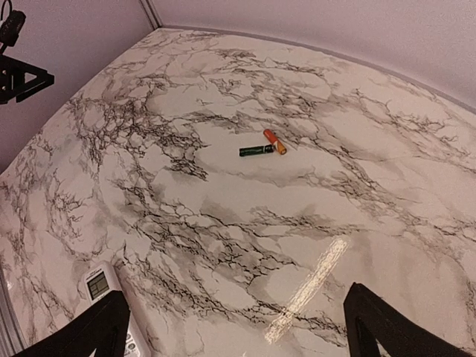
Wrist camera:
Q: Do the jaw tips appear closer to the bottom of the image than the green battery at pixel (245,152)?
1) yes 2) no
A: 1
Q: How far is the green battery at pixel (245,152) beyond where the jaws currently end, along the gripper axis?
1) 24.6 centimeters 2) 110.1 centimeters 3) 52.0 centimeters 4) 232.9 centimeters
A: 1
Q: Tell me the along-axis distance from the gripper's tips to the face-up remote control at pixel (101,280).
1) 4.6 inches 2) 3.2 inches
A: 1
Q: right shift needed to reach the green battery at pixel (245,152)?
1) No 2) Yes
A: 2
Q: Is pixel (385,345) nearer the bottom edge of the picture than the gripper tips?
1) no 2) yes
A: 2
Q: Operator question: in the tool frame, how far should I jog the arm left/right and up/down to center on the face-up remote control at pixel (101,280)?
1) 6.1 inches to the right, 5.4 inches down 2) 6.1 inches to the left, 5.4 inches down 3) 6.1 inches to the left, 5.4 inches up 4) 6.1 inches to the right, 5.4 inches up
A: 2
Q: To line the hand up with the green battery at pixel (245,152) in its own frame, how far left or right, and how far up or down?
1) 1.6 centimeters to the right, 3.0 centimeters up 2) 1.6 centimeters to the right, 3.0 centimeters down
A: 2
